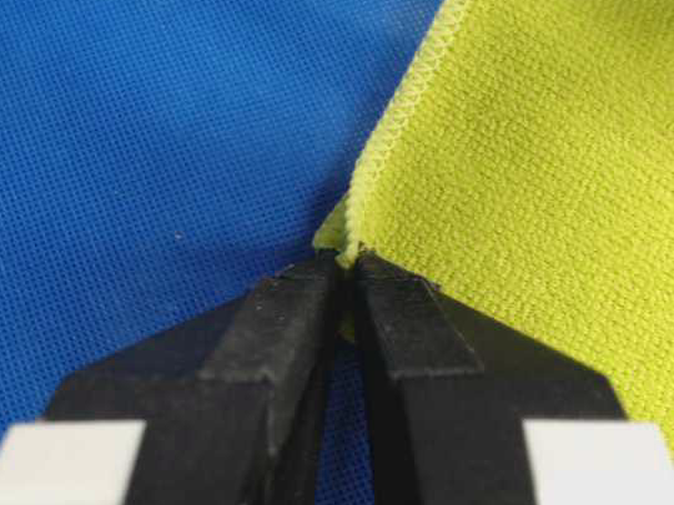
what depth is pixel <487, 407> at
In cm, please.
The camera is 8.5 cm from pixel <487, 407>.
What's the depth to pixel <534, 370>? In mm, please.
It's 93 mm away.
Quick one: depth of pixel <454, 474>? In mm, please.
The camera is 74 mm from pixel <454, 474>.
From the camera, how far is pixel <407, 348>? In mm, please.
99 mm.
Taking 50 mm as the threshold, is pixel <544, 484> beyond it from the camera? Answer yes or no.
Yes.
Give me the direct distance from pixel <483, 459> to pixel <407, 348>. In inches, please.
About 1.0 in.
